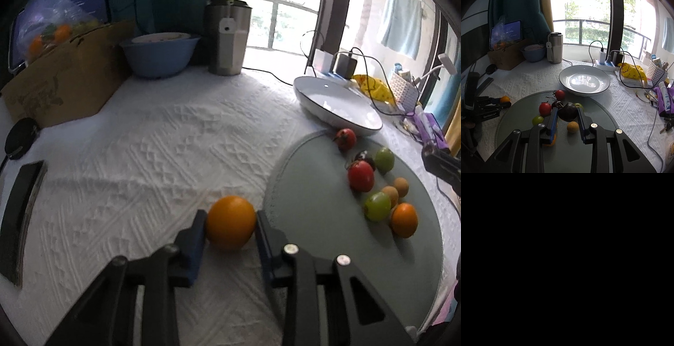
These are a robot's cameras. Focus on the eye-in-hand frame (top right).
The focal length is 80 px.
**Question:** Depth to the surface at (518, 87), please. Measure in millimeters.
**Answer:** It's 283 mm away.

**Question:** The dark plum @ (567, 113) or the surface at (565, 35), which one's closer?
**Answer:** Pretty sure it's the dark plum @ (567, 113).

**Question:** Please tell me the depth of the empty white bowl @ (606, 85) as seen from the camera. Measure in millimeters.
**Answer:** The camera is 252 mm from the empty white bowl @ (606, 85).

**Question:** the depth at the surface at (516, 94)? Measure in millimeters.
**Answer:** It's about 255 mm away.

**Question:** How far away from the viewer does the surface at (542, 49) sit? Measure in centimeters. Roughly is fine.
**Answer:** Close to 40 cm.

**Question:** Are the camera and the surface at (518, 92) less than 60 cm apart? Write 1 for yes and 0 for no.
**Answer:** 1

